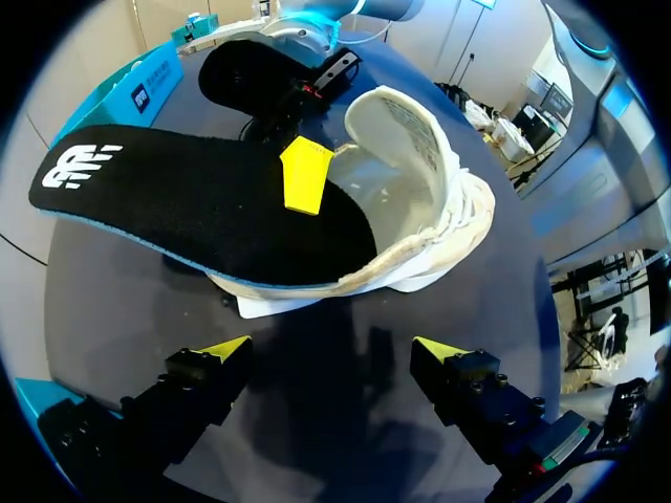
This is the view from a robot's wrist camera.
the spot at pixel (x=283, y=195) camera depth (centimetres) ... 11.1
the spot at pixel (x=432, y=409) camera depth (centimetres) ... 16.6
the spot at pixel (x=334, y=386) camera depth (centimetres) ... 17.1
